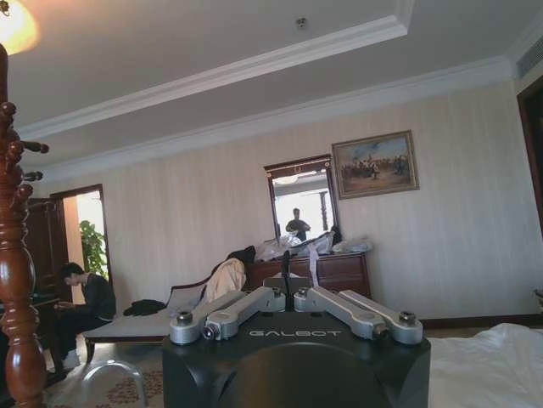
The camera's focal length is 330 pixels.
Input: Report the depth value at the spot at (222,37). I need it in centimetres. Round it.
Output: 245
Input: what depth is the spot at (242,222) at
I need it in centimetres. Round it.
Output: 394
Input: Tell me the distance from the camera to the spot at (510,148). I need it in centimetres. Round it.
Output: 313
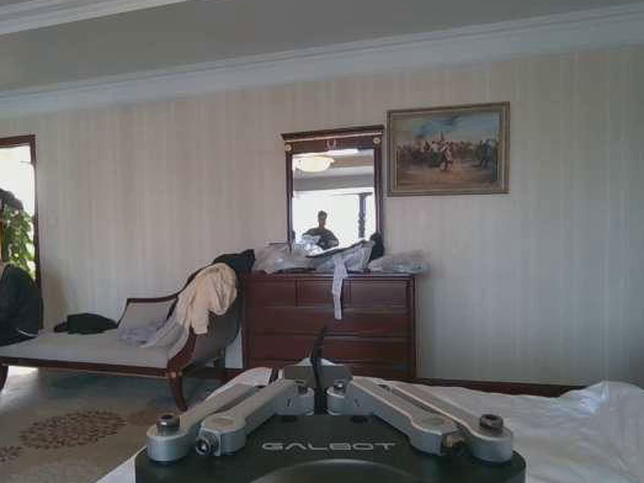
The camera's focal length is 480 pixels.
Input: Report the depth value at the spot at (69,369). I need it in centimetres. Round it.
Output: 333
Input: what depth is the spot at (446,318) at
I need it in centimetres. Round it.
Output: 348
Input: Tell me the distance from the camera to the spot at (542,86). I need it in centimetres. Round it.
Output: 334
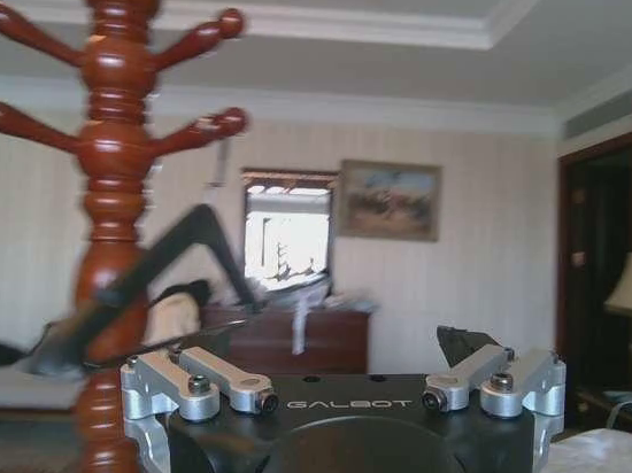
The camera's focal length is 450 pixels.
Input: Report the depth value at the spot at (74,241). I need it in centimetres. Round it.
Output: 349
Input: what depth is the spot at (509,87) at
I need it in centimetres. Round it.
Output: 330
Input: Tell me the distance from the camera to the spot at (306,247). I need it in centimetres. Round it.
Output: 353
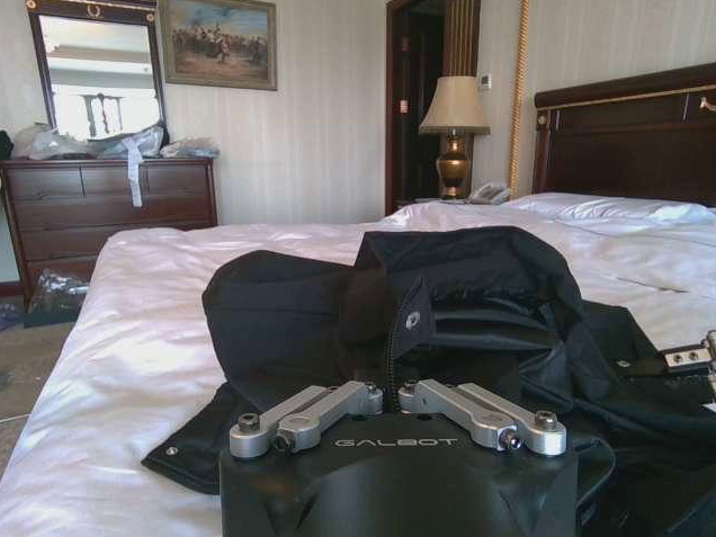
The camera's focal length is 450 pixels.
Input: Report the depth value at the spot at (55,205). I need it in centimetres. Round it.
Output: 263
Input: what depth is the spot at (399,47) at
I need it in centimetres. Round it.
Output: 374
Input: Tell me the distance from the camera to the spot at (570,54). I need it in centimetres. Round it.
Output: 223
